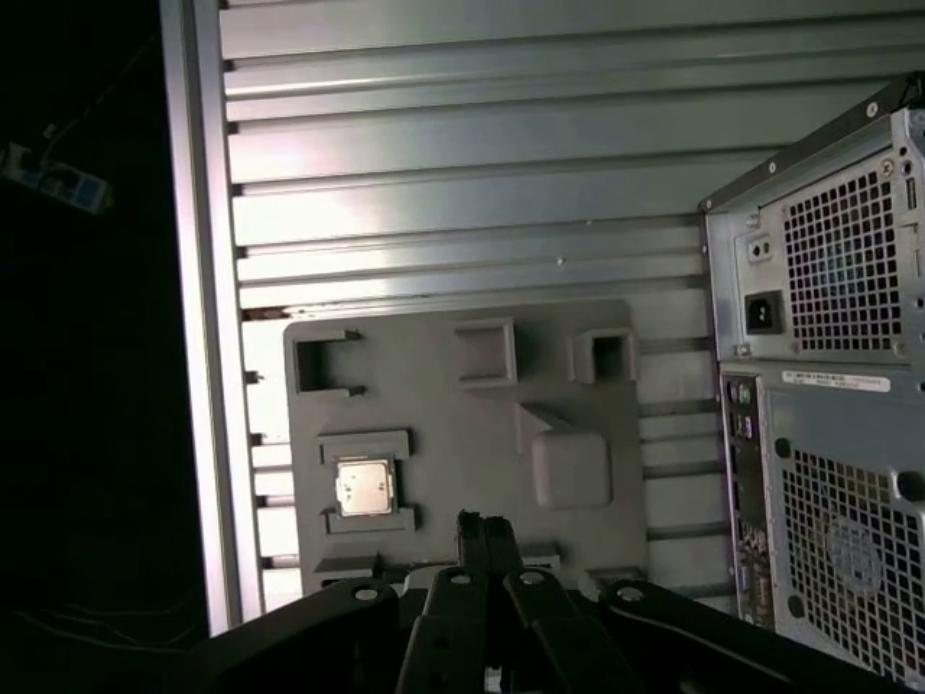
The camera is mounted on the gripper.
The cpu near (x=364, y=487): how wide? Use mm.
Something like 35 millimeters.
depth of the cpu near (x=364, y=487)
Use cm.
Close to 34.5 centimeters.
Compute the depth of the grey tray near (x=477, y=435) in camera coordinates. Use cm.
Somewhere near 35.7 centimeters.
